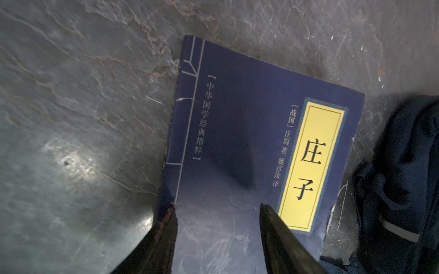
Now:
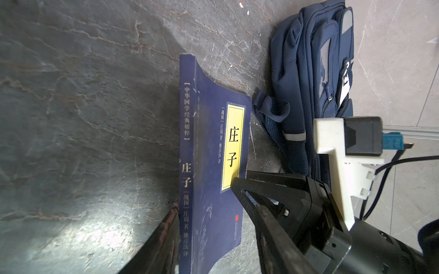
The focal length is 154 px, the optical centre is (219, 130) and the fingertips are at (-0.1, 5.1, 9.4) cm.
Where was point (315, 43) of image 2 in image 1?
out of view
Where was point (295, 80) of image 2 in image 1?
[424, 173]
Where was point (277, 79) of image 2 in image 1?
[397, 161]
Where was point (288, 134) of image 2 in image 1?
[391, 223]
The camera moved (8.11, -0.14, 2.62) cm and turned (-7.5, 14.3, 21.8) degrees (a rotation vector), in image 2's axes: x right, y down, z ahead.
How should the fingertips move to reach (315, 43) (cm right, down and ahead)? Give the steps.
In image 1: out of view, so can't triangulate
Estimated depth ≈ 21.4 cm
Right of the camera ≈ 13.5 cm
Down from the camera ≈ -11.4 cm
Offset = (right, down, depth) - fingertips = (13.5, -11.4, 21.4) - (-0.1, 5.1, 9.4) = (13.6, -16.5, 12.0) cm
Is that point where the fingertips would close? no
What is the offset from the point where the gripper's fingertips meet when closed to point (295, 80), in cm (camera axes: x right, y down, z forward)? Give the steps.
In image 1: (424, 173)
Lens distortion: small
Without the rotation = (424, 173) rotated by (7.5, -14.3, -21.8) degrees = (341, 91)
Parallax in x = 341 - 295 = 46 px
Pixels from centre = 341 - 219 = 122 px
Depth = (focal length × move right - pixels from centre × move ahead) / parallax = (154 × 8.11 - 122 × 2.62) / 46 = (1248.94 - 319.64) / 46 = 929.3 / 46 = 20.2 cm
Right of the camera ≈ 10.1 cm
Down from the camera ≈ -6.2 cm
Offset = (right, down, depth) - fingertips = (10.1, -6.2, 20.2) - (-0.1, 5.1, 9.4) = (10.2, -11.3, 10.8) cm
Is that point where the fingertips would close? no
